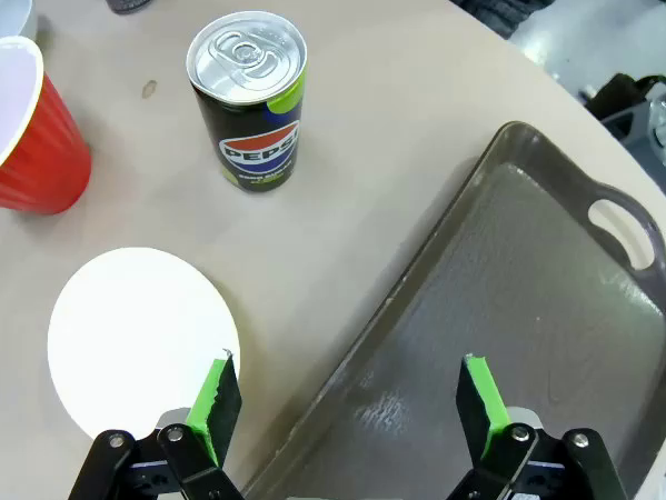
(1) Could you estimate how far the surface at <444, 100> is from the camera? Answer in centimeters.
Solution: Looks like 28.1 centimeters.
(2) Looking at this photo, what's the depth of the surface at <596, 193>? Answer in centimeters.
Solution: I'd say 26.0 centimeters.
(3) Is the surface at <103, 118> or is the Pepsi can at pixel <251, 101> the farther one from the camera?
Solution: Looks like the surface at <103, 118>.
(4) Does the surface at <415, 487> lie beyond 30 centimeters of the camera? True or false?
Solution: False
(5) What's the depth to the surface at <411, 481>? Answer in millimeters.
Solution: Roughly 230 millimeters.
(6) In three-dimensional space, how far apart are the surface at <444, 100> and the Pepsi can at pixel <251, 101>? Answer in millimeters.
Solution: That's roughly 184 millimeters.
